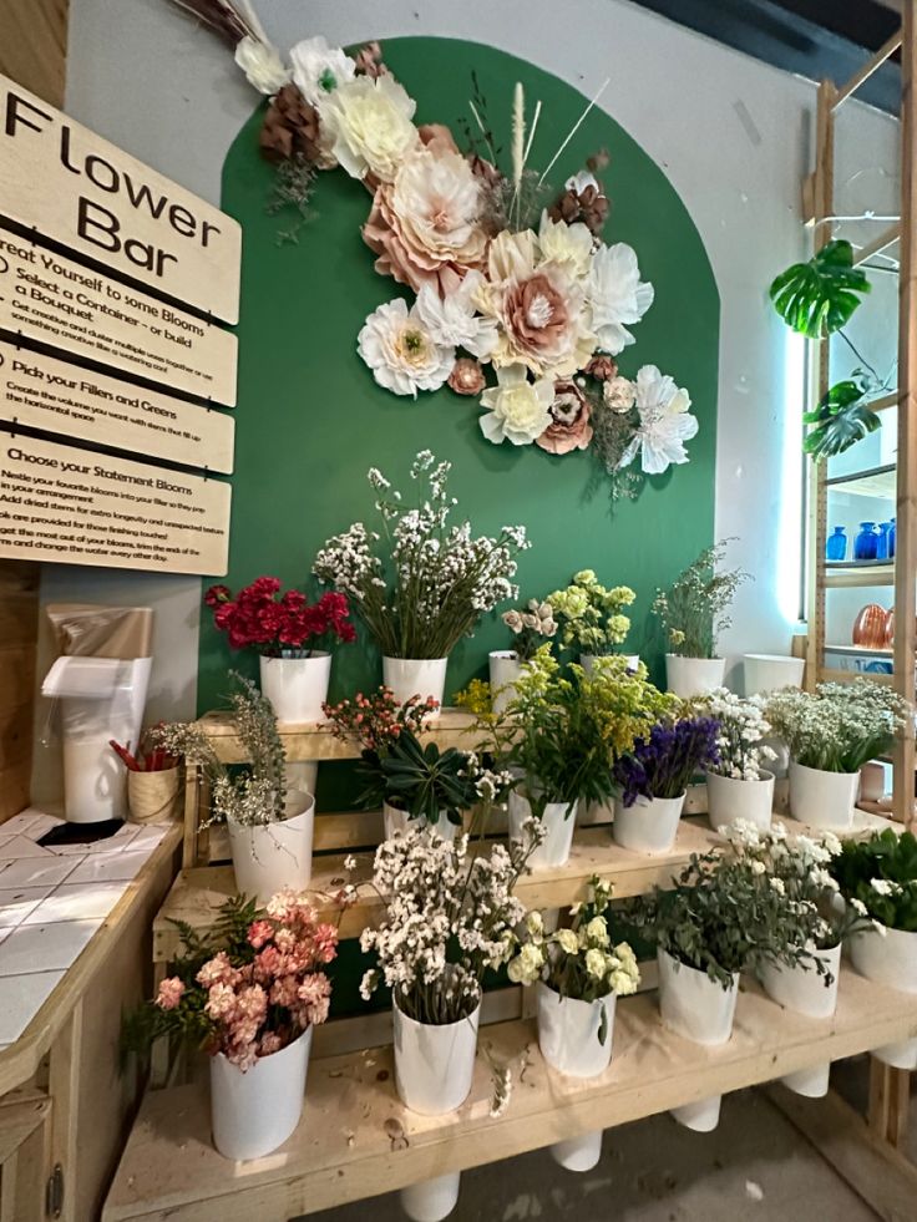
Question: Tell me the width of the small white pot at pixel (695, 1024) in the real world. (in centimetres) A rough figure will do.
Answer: ~10cm.

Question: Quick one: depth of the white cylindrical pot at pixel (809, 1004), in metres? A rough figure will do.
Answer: ~0.99m.

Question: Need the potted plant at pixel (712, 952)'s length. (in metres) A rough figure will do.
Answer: ~0.42m.

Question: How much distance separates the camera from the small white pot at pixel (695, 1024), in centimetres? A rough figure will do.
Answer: ~94cm.

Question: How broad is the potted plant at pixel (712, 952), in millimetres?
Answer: ~267mm.

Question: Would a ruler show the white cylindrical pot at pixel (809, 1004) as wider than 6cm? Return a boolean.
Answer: True

